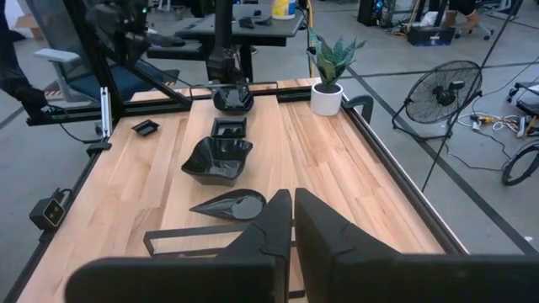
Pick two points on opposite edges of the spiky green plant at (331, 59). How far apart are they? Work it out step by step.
Real size ≈ 13.2 cm
Edges: (325, 88), (335, 43)
Size in pixels = sqrt((335 - 325)^2 + (88 - 43)^2) = 46 px
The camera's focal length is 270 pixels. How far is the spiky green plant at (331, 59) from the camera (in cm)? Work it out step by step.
Depth = focal length * real size / size in pixels = 270 * 13.2 / 46 = 77.5 cm
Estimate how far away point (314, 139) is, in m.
0.758
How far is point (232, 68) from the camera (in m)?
0.795
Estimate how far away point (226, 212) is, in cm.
34.9
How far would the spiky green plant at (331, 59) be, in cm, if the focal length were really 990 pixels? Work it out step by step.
Depth = focal length * real size / size in pixels = 990 * 13.2 / 46 = 284.1 cm
